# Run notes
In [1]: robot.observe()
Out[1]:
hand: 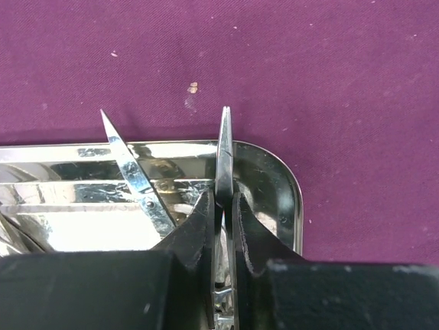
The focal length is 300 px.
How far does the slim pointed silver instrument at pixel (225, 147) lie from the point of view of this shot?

~137 mm.

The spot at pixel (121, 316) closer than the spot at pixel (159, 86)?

Yep.

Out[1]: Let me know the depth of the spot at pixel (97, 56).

~140 mm.

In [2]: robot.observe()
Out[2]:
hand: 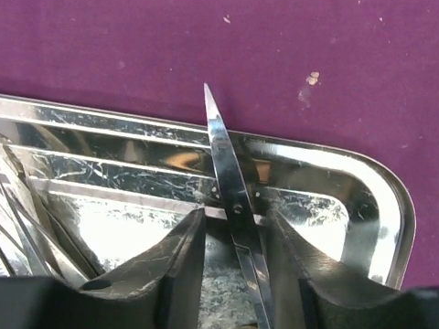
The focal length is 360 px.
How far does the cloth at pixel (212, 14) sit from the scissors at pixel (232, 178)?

~64 mm.

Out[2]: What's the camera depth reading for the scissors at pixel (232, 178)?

~147 mm.

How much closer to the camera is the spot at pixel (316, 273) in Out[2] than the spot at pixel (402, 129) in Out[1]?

55 mm.

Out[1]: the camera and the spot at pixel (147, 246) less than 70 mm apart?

Nope.

